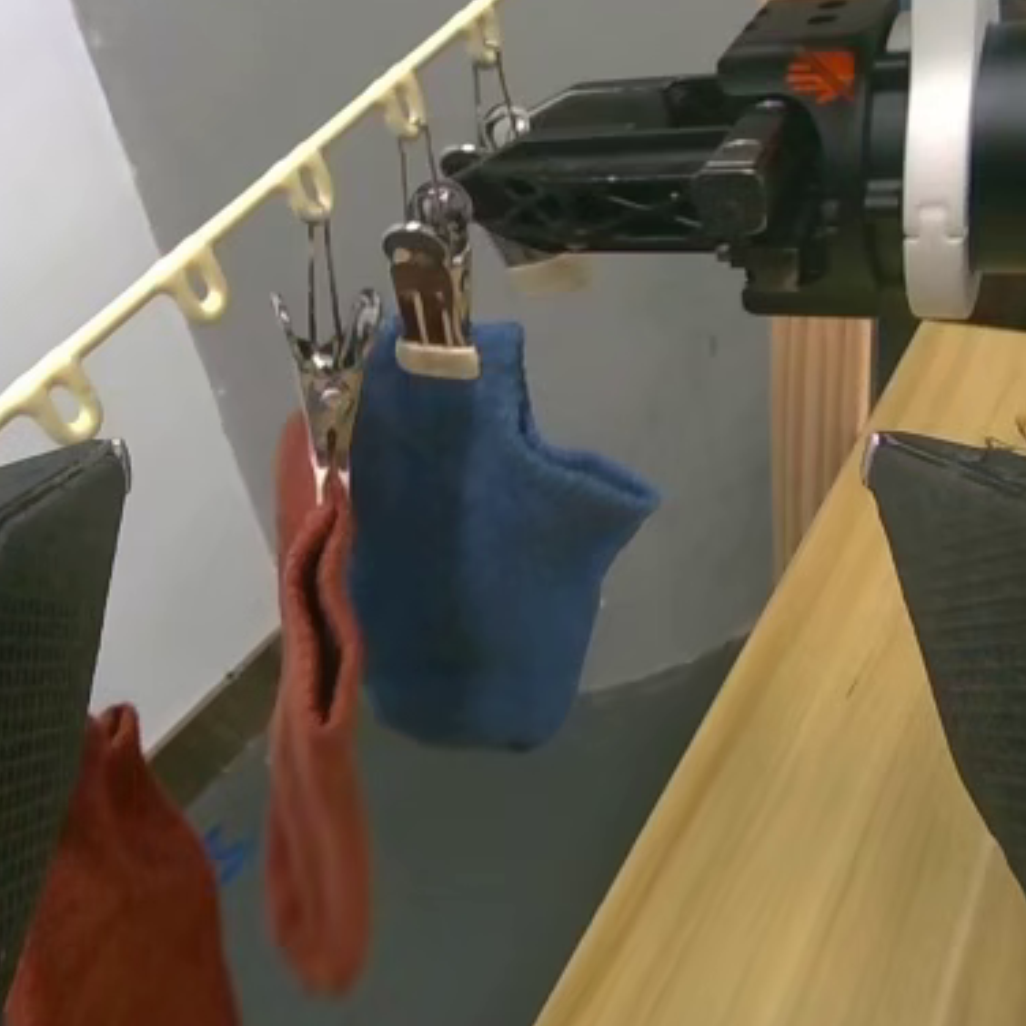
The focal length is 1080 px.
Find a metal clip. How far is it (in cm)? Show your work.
Location: (427, 249)
Edges: (424, 184), (434, 375)
Span in the image = √((434 - 424)² + (375 - 184)²) = 191 px
Physical span ≈ 4.1 cm
Depth = focal length · physical span / span in the image = 1080 · 4.1 / 191 = 23.2 cm
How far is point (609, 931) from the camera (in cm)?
32.8
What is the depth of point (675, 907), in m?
0.333
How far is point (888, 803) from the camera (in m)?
0.347
